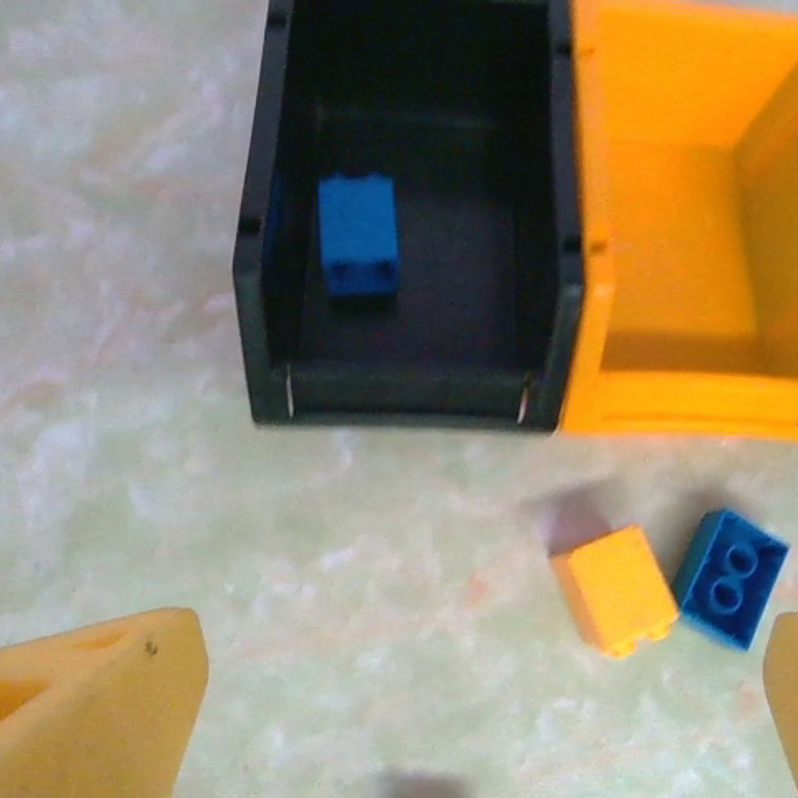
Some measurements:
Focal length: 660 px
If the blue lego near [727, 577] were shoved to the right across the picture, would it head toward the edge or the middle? the edge
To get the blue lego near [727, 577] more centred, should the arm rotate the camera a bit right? yes
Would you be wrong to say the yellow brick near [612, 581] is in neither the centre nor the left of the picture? no
